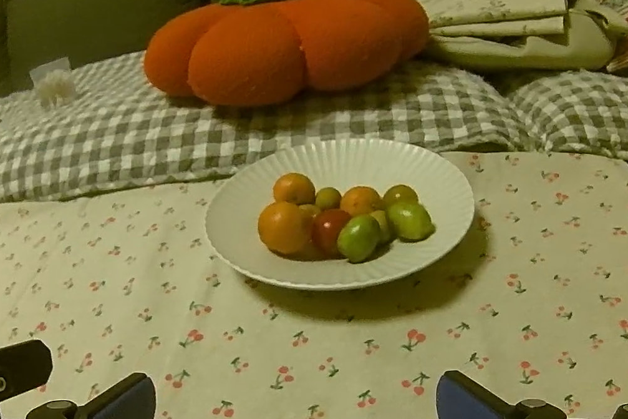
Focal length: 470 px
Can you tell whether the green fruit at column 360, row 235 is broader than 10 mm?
Yes.
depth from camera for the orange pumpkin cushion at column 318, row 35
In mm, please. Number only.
442
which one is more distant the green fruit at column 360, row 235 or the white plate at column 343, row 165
white plate
